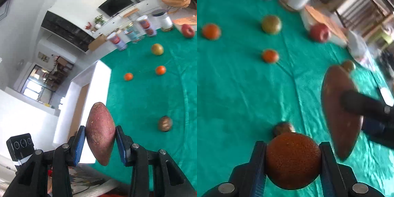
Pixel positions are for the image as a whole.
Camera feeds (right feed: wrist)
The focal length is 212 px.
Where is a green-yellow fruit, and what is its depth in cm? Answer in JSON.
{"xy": [272, 24], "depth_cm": 51.3}
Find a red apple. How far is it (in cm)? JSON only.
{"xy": [320, 32], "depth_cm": 65.0}
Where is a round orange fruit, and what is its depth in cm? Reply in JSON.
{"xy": [293, 161], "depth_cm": 10.4}
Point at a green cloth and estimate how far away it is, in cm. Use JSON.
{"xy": [225, 88], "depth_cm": 36.3}
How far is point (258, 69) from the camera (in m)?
0.44
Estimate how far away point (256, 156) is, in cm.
10.2
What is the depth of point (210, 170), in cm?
26.8
